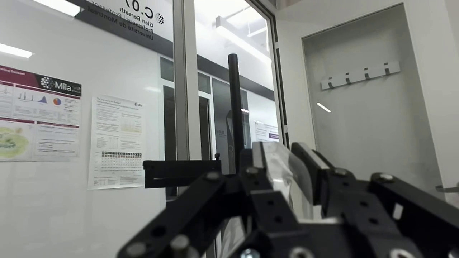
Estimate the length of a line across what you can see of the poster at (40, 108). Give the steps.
Actual size ≈ 65.7 cm
Endpoints: (40, 75), (40, 161)
Size in the image = 161 - 75 = 86 px
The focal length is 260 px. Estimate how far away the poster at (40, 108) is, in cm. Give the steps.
Distance from the camera = focal length × actual size / size in the image = 260 × 65.7 / 86 = 198.6 cm
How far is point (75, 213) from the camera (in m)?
2.081
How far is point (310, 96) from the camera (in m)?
2.180
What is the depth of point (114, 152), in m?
2.439
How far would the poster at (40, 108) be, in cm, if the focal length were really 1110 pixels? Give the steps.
Distance from the camera = focal length × actual size / size in the image = 1110 × 65.7 / 86 = 848.0 cm
